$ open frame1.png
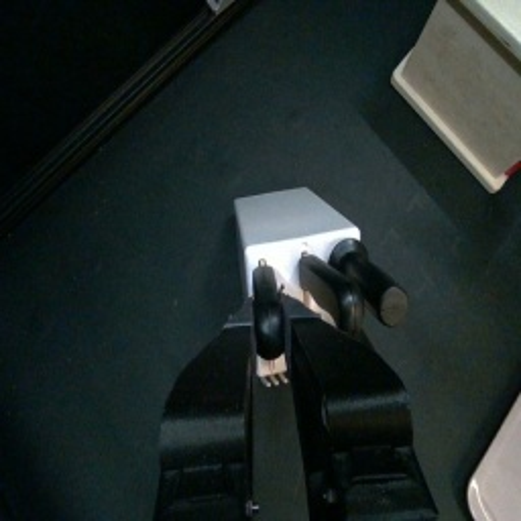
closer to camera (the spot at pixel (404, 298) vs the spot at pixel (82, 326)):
The spot at pixel (404, 298)
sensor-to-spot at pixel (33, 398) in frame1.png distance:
29.1 cm
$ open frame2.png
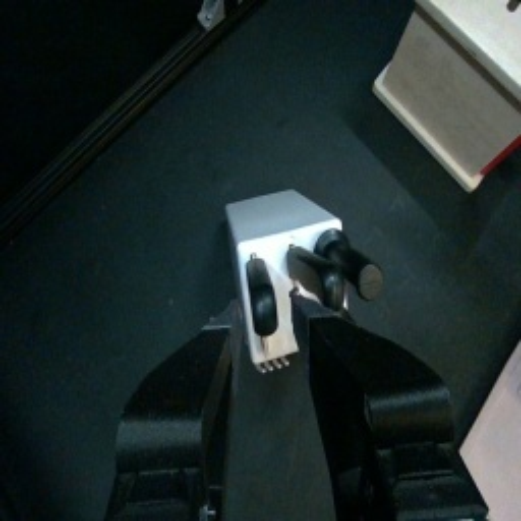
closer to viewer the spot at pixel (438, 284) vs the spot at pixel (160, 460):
The spot at pixel (160, 460)
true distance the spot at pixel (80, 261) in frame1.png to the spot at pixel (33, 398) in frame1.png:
10.2 cm
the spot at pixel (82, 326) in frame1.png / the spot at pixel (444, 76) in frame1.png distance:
38.4 cm
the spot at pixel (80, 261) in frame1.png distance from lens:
31.2 cm
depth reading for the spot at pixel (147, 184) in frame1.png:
32.5 cm
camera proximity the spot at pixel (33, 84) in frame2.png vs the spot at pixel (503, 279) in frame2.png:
The spot at pixel (33, 84) in frame2.png
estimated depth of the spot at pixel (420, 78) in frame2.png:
31.5 cm
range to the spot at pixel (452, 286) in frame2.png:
31.9 cm
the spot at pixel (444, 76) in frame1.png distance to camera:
29.5 cm
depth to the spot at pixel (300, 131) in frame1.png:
33.2 cm
